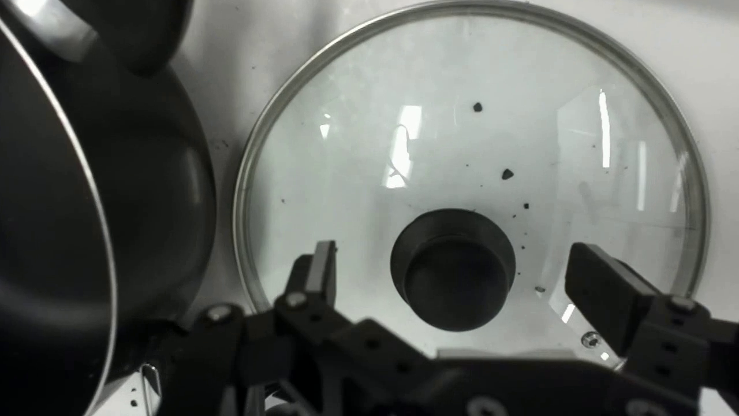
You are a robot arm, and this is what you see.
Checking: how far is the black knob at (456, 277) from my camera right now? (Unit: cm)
Approx. 19.8 centimetres.
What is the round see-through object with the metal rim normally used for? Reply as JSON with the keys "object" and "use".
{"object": "glass lid", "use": "covering a pot or pan while cooking"}
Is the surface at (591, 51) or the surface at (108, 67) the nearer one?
The surface at (108, 67).
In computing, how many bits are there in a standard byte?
Eight bits
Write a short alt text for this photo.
A robot gripper held over a clear lid with a dark round handle.
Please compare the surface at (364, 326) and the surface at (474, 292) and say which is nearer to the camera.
The surface at (364, 326).
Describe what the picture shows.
Seen from above, a clear round lid with a metal rim and a black knob lies on a pale surface beside dark, rounded cookware, with black gripper fingers along the bottom.
